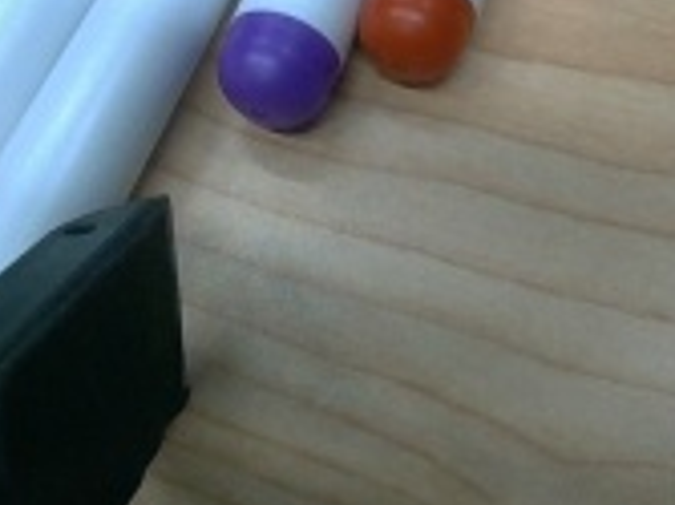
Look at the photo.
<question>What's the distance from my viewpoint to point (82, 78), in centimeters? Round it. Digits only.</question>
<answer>11</answer>
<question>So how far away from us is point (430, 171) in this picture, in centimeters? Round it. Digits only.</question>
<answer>11</answer>
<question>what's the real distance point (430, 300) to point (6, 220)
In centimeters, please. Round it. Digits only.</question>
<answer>5</answer>
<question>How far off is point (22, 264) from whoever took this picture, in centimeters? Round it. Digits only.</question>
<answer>8</answer>
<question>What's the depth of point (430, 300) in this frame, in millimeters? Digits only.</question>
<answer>106</answer>
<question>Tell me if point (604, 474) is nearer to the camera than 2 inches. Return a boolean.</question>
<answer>false</answer>
